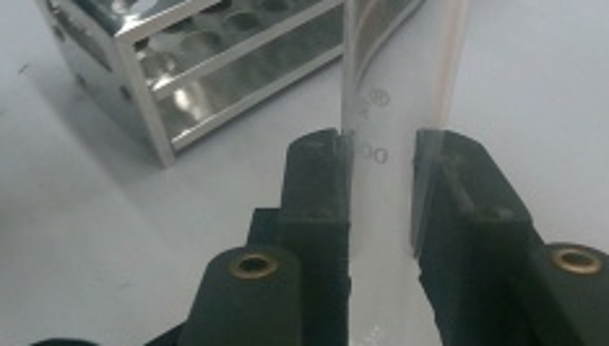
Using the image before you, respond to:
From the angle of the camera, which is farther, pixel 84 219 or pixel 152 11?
pixel 84 219

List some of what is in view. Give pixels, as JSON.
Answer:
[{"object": "clear glass test tube", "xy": [402, 68]}]

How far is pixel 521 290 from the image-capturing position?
0.242ft

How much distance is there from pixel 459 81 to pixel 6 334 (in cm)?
23.4

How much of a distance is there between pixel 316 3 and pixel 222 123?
0.07m

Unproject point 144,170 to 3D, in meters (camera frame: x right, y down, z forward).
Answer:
(-0.075, -0.001, 0.271)

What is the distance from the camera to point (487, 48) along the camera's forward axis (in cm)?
31.1

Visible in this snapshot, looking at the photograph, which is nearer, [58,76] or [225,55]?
[225,55]

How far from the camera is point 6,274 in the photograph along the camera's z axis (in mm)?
237

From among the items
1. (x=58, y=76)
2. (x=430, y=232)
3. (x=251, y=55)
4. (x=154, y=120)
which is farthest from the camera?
(x=58, y=76)

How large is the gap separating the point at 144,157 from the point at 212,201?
0.05 meters

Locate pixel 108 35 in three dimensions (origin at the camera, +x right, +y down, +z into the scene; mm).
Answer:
(-75, -53, 223)

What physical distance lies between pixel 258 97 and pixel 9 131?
0.431 ft

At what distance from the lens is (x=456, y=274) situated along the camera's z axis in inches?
3.09

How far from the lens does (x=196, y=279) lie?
22.5 cm

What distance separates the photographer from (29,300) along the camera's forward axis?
0.23m

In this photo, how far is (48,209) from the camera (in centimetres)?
26.0

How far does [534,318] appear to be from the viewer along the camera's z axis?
0.225ft
